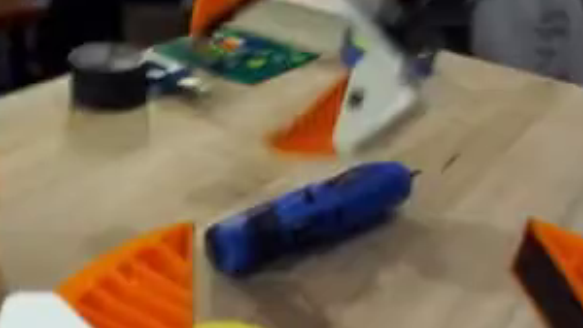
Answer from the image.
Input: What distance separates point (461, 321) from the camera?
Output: ~498 millimeters
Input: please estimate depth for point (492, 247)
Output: ~590 millimeters
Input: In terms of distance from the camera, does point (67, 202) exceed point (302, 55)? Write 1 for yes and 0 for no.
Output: 0
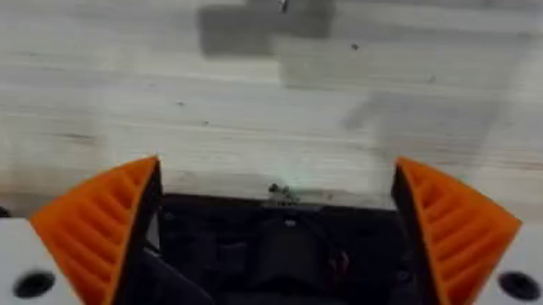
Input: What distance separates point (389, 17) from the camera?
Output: ~308 millimeters
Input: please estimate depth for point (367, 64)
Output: ~326 millimeters
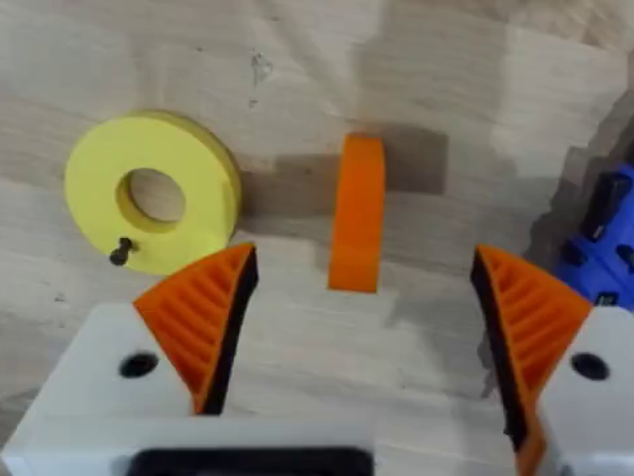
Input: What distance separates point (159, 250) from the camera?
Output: ~275 millimeters
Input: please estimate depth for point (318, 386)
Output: ~331 millimeters
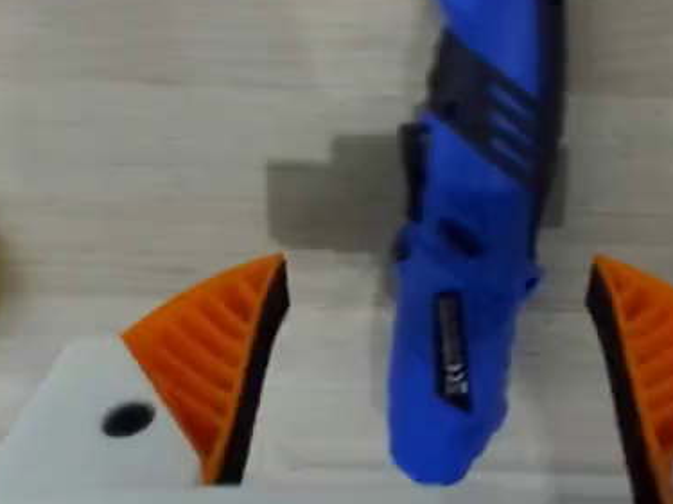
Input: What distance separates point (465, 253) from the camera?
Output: ~223 millimeters
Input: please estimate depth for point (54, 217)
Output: ~290 millimeters
